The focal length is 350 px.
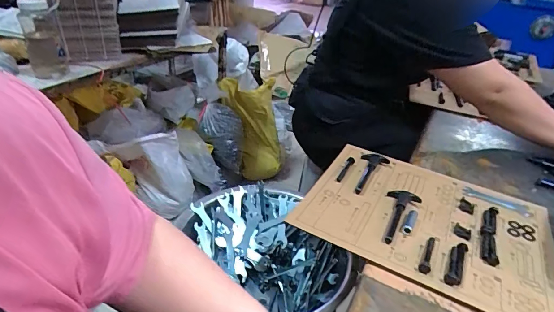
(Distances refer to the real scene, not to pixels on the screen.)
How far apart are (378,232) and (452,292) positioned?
12.8 cm

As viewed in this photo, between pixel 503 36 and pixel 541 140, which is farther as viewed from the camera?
pixel 503 36

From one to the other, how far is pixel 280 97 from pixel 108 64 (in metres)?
1.620

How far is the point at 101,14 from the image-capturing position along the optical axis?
1.202m

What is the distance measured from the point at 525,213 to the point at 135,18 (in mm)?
1274

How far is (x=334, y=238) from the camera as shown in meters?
0.522

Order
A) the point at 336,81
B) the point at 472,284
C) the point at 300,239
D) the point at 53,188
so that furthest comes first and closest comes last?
1. the point at 336,81
2. the point at 300,239
3. the point at 472,284
4. the point at 53,188

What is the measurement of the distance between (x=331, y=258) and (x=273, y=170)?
127.2 cm

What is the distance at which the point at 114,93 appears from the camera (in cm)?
187.9

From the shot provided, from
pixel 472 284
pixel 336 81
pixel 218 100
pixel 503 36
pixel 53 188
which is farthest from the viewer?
pixel 503 36

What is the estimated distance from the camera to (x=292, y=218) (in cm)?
56.8

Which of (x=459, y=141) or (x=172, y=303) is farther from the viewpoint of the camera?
(x=459, y=141)

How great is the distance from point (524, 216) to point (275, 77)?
2280 millimetres

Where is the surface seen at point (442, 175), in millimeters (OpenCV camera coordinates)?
(332, 38, 710)

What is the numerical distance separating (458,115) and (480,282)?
2.043 ft

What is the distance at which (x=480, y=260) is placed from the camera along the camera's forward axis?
0.517 metres

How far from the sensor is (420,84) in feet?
3.716

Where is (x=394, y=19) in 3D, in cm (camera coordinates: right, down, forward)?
(27.3, -31.6, 82.2)

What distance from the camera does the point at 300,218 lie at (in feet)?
1.852

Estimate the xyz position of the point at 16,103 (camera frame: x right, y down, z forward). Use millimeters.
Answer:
(-139, -28, 188)

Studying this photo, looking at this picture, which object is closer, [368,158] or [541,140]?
[368,158]

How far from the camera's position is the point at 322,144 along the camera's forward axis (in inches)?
44.40

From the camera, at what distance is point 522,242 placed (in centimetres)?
56.6
